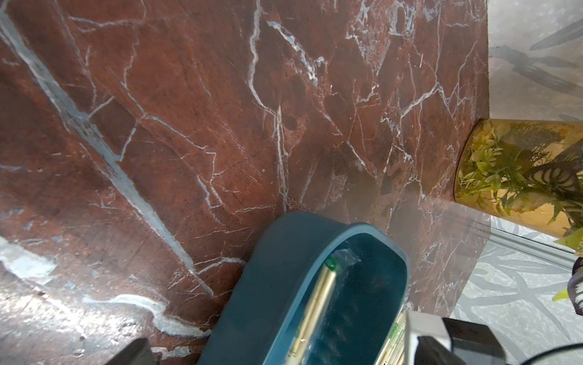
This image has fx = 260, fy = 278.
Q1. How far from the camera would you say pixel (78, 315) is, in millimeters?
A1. Around 130 mm.

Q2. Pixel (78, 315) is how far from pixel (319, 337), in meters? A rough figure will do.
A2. Around 0.23 m.

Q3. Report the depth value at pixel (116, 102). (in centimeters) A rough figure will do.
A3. Around 12 cm.

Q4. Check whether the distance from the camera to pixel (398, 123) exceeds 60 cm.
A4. No.

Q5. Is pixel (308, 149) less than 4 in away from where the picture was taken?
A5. No.

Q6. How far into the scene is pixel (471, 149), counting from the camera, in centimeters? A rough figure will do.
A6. Around 44 cm.

